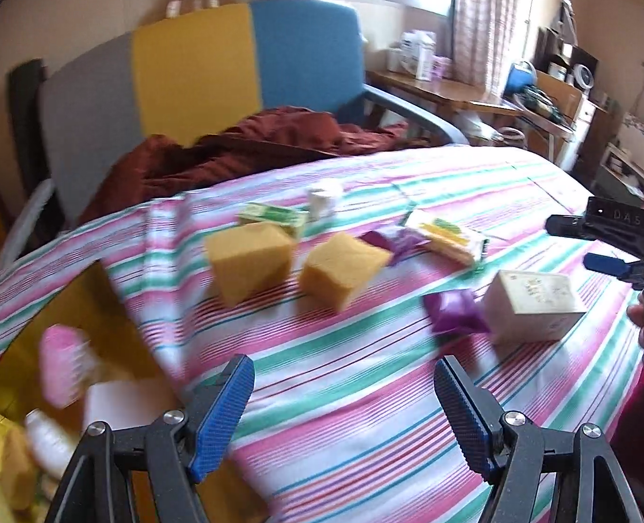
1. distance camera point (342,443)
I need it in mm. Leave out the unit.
173
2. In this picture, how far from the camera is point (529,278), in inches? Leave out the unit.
8.6
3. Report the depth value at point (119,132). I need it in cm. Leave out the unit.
66.4
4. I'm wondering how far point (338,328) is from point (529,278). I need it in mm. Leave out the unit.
183
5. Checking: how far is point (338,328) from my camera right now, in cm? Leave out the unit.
24.5
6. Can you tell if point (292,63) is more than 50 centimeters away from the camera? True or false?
True.
